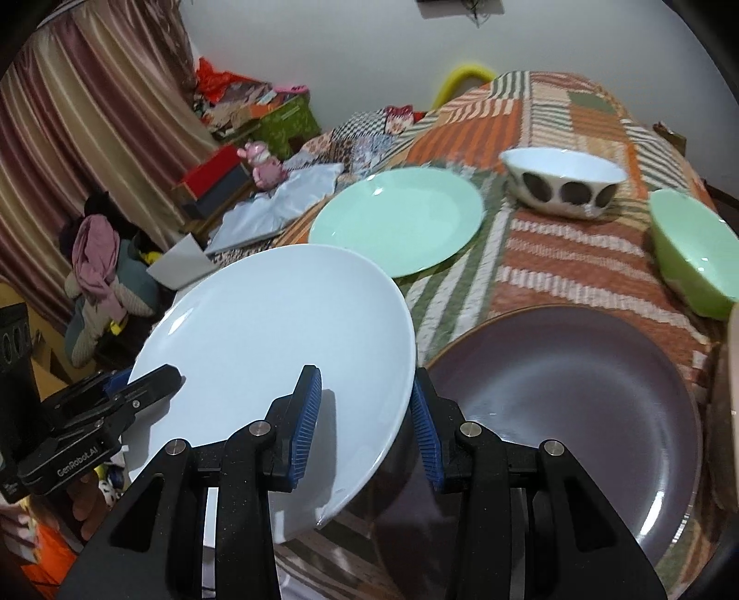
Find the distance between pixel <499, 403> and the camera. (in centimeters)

~13.5 cm.

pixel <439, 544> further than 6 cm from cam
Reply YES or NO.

YES.

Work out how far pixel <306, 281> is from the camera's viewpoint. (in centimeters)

~17.9 cm.

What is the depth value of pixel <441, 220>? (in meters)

~0.265 m.

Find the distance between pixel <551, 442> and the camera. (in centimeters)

~6.3 cm.

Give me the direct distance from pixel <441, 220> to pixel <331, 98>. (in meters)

~1.675 m.

